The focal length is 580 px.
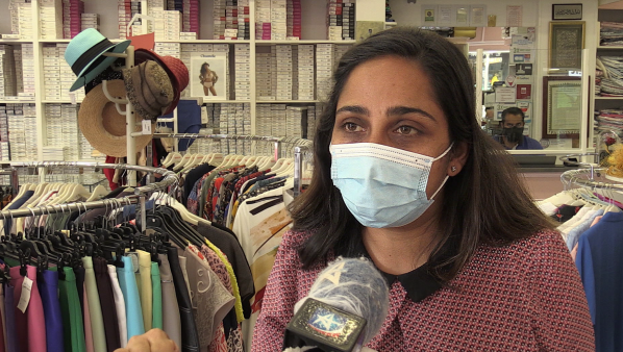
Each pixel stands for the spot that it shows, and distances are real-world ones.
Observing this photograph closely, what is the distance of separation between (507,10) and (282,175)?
4174 mm

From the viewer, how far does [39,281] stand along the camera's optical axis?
1451 mm

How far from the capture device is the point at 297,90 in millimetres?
5335

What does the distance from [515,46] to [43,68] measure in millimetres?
4182

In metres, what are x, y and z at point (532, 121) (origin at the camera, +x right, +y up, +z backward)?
(1.85, 0.46, -4.85)

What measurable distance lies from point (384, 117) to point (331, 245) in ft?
0.95

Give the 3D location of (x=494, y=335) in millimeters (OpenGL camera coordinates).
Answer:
(317, -277, -1005)

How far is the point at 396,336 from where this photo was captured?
1.04 metres

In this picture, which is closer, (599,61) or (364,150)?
(364,150)

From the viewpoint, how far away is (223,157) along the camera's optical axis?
3.65 m

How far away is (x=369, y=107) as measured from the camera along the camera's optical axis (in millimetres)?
1030

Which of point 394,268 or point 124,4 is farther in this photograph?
point 124,4

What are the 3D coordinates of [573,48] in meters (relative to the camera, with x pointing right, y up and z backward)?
(2.68, 1.31, -5.95)

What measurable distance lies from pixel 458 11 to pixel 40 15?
3.96m

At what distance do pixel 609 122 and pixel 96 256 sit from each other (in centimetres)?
575

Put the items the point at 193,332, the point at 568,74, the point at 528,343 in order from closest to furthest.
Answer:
the point at 528,343
the point at 193,332
the point at 568,74

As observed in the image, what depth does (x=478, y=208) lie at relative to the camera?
43.8 inches

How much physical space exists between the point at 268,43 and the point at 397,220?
14.2 feet

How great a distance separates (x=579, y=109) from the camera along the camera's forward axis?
4.78 meters

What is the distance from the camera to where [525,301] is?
3.33 ft

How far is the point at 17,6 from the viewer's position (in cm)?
511

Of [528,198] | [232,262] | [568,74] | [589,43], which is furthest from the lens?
[589,43]

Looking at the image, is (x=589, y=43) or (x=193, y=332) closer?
(x=193, y=332)
